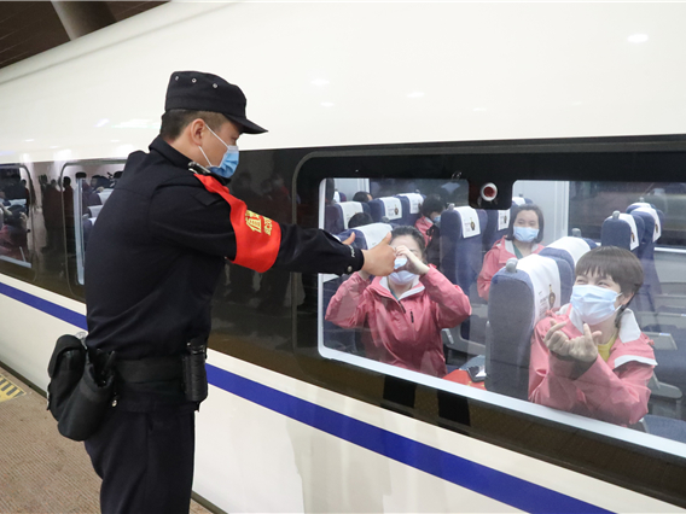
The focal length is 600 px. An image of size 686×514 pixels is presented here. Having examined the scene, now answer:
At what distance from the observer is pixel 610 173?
1373mm

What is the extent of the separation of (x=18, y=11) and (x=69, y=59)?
9.17 ft

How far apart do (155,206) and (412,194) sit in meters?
0.74

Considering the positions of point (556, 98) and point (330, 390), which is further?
point (330, 390)

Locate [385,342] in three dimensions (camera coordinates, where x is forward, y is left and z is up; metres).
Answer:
(2.02, -0.14, -0.29)

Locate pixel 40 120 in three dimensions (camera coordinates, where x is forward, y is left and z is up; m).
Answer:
(3.66, 1.87, 0.85)

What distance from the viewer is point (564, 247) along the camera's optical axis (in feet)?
5.17

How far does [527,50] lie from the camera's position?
4.85ft

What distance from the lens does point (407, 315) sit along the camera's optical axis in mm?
1992

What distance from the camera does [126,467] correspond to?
1.73 meters

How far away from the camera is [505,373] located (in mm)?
1666

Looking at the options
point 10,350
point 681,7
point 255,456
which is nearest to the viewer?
point 681,7

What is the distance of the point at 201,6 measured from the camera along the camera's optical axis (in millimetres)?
2411

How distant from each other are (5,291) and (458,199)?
404cm

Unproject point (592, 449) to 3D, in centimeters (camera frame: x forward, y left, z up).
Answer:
(147, -61, -47)

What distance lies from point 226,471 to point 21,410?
2177 millimetres

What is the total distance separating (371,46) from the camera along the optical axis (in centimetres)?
181

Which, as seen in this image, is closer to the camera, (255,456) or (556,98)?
(556,98)

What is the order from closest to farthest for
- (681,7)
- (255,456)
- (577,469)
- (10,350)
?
(681,7) < (577,469) < (255,456) < (10,350)

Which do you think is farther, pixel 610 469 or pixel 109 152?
pixel 109 152

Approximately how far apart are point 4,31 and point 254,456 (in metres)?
5.93

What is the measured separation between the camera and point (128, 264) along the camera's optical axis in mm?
1661

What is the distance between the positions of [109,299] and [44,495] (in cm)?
189
